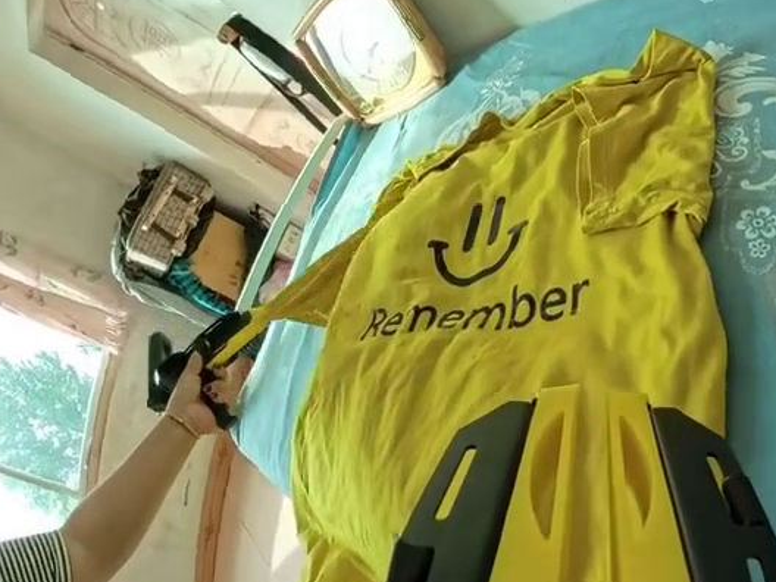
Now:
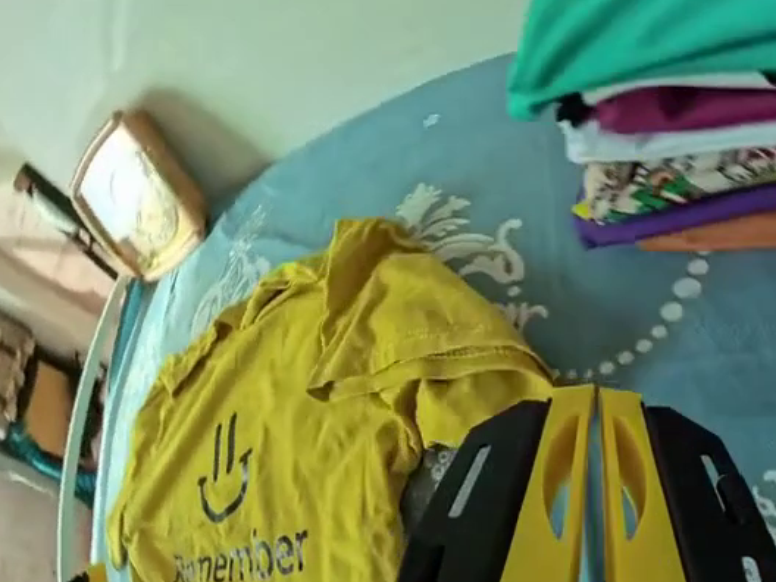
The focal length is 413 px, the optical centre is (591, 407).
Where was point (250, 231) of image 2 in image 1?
[507, 74]
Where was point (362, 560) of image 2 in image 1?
[660, 295]
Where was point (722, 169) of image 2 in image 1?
out of view
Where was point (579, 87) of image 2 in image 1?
out of view
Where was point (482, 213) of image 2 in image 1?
out of view
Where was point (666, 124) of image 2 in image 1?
out of view
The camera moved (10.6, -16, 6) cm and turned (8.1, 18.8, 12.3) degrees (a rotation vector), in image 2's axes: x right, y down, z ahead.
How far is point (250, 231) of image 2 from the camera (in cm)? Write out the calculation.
Same point in image 1: (507, 74)
Lens distortion: too large to triangulate
Depth ≈ 51.5 cm
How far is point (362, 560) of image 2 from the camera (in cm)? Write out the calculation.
Same point in image 1: (660, 295)
Lens distortion: too large to triangulate
Depth ≈ 27.6 cm
